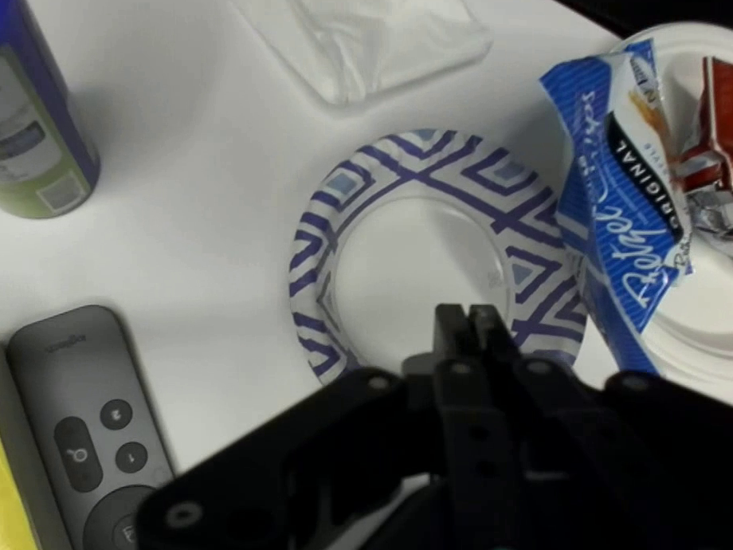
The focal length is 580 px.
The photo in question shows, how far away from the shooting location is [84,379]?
25.0 cm

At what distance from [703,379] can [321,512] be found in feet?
0.987

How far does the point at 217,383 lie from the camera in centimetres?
27.1

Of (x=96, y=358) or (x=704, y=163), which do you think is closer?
(x=96, y=358)

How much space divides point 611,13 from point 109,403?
0.369m

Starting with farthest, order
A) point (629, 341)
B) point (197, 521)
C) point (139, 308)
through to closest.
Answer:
point (139, 308)
point (629, 341)
point (197, 521)

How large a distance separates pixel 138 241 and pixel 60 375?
67 mm

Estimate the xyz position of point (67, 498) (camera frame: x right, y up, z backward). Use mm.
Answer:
(-124, -93, -241)

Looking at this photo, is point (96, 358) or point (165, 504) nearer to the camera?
point (165, 504)

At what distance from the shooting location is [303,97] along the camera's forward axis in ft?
0.998

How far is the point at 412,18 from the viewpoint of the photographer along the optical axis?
1.053ft

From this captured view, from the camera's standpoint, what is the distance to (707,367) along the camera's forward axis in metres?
0.331

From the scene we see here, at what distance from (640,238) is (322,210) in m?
0.139

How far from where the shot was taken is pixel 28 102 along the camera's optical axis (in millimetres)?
172

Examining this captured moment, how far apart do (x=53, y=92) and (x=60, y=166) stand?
0.043 metres

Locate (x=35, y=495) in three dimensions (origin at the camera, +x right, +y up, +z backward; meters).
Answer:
(-0.125, -0.083, -0.218)

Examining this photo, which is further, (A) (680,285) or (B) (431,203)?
(A) (680,285)

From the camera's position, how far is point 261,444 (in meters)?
0.101

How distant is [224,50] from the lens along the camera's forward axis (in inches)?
11.67

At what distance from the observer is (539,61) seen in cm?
34.7

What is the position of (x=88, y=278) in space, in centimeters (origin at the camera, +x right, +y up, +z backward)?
(-12.6, -0.2, -26.3)

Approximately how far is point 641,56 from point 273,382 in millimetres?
253

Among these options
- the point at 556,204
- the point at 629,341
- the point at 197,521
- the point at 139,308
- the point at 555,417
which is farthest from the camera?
the point at 556,204
